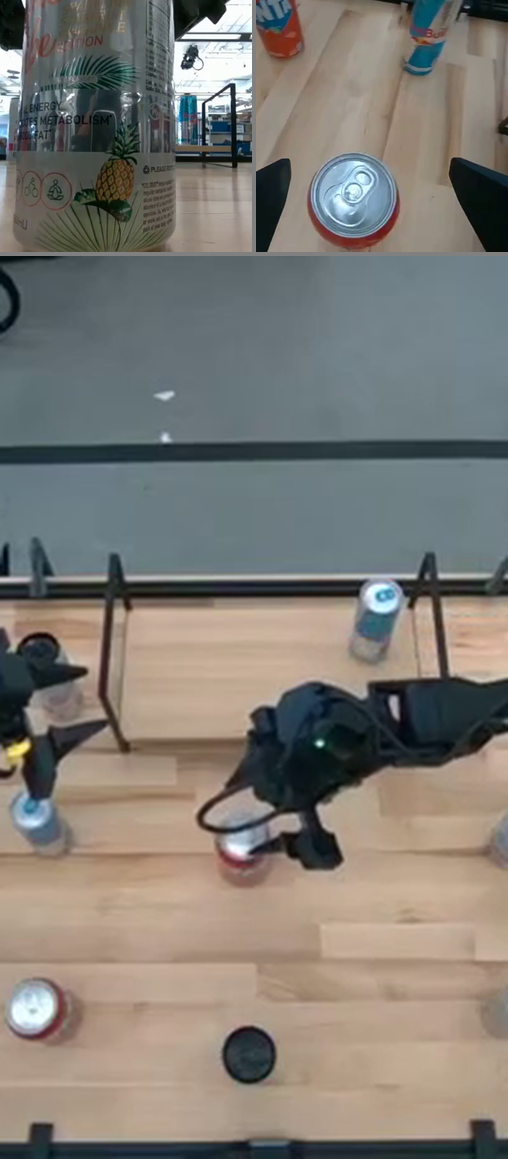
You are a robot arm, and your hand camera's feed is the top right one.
Query: need to line up on the red can at x=353, y=201, how much each way
Result: Left: 10 mm, down: 37 mm
Query: how far left-right is the orange can at x=276, y=28 relative to the hand
Result: Left: 117 mm
Query: Would the gripper still be short of the orange can at x=276, y=28 after advancing 100 mm in the direction it points? Yes or no?
Result: Yes
Query: Compute the depth of the red can at x=353, y=201 in camera coordinates.
Result: 140 mm
